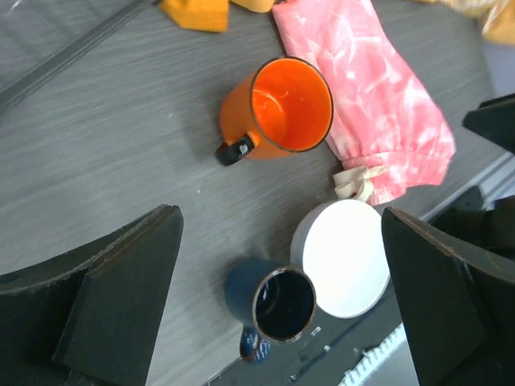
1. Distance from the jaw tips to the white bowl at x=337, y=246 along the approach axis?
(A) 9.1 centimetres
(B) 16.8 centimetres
A
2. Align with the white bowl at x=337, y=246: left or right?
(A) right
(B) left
A
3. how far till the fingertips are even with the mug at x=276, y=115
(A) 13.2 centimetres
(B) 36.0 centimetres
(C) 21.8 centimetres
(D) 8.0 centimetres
C
